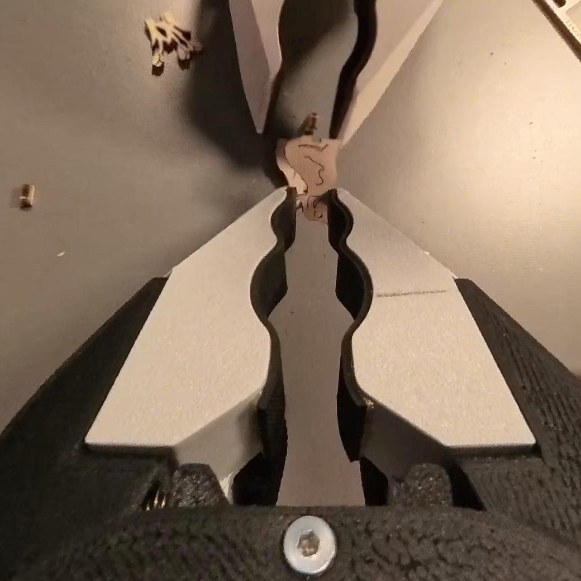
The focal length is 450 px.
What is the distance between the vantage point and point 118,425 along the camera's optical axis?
72 mm

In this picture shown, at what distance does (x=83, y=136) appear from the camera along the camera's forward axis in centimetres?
15.1

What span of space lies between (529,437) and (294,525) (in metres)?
0.04

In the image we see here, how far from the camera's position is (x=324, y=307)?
6.42 inches

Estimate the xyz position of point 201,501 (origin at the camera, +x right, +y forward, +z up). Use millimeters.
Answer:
(-11, 62, -26)

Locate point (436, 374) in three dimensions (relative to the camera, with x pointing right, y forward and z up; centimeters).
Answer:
(2.4, 7.6, -1.3)

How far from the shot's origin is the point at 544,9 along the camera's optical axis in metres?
0.19

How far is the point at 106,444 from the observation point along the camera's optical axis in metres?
0.07

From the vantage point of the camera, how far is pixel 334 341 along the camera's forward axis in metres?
0.16

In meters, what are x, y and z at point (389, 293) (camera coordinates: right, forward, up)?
(0.020, 0.092, 0.000)

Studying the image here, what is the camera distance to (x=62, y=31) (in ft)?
0.50

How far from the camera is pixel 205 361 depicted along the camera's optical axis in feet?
0.26

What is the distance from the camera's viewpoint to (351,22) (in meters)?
0.17
